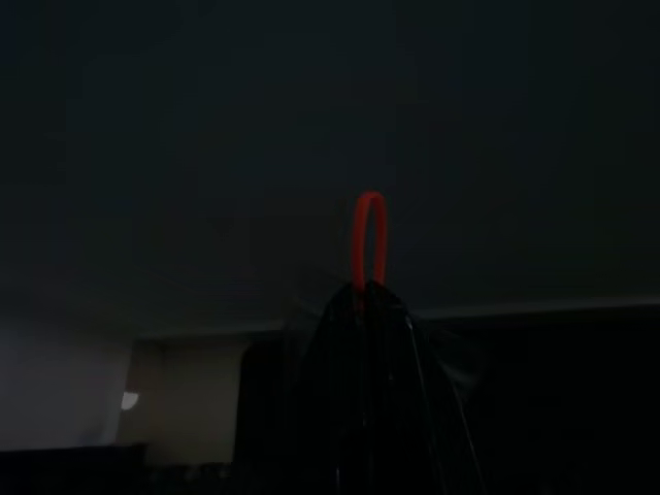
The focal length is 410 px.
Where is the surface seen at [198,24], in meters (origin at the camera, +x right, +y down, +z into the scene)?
(-0.053, -0.090, 0.164)

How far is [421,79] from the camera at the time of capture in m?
0.19

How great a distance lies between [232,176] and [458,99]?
5.71 inches

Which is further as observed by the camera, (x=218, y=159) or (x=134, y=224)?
(x=134, y=224)

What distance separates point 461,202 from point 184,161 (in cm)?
19.2

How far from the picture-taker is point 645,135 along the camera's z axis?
229 mm

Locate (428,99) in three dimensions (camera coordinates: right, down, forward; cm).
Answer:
(4.9, -7.4, 20.4)

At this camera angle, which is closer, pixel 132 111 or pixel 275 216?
pixel 132 111

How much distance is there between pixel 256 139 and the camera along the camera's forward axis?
23.3cm

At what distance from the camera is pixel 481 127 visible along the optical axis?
223 mm

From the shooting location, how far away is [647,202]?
299 mm

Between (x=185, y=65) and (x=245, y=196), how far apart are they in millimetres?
118

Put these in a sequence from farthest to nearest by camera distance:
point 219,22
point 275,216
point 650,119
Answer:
point 275,216 > point 650,119 > point 219,22

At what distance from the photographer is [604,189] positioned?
0.926ft

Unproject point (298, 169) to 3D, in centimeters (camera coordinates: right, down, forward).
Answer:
(-2.0, -5.0, 26.0)

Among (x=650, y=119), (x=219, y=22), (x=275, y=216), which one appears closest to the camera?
(x=219, y=22)

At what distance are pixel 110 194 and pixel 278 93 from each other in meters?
0.16

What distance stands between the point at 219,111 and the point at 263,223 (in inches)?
5.00

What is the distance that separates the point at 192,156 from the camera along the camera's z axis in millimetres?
247

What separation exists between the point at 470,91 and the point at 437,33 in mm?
40

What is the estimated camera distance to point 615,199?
29.5 centimetres

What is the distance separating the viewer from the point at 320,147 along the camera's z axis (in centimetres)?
24.0
